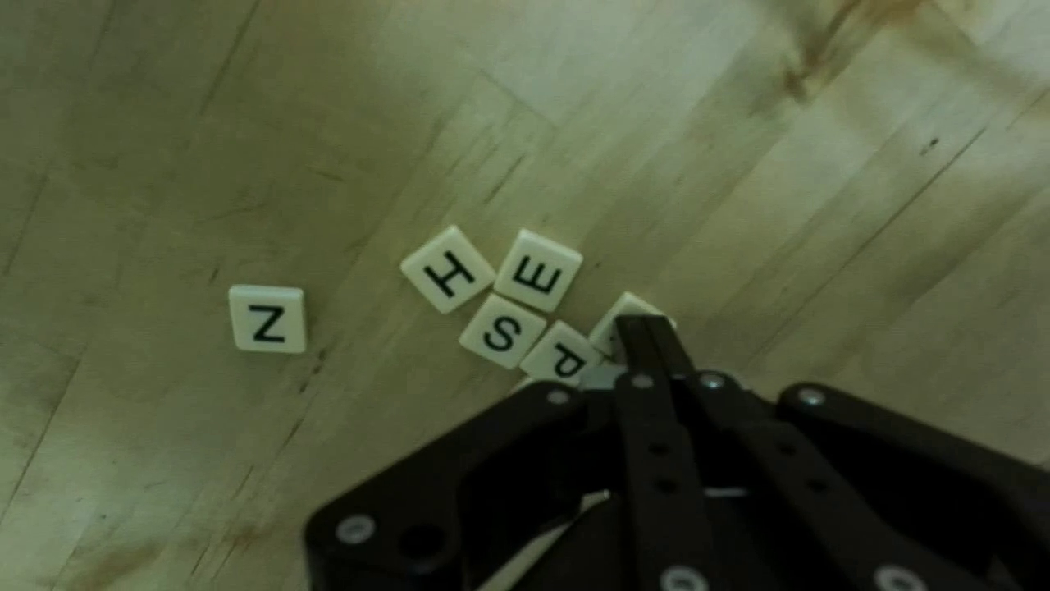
**How wide must the gripper open to fit around the tile seen at <446, 268>?**
19mm.

**The tile seen at <446, 268> — depth?**
159mm.

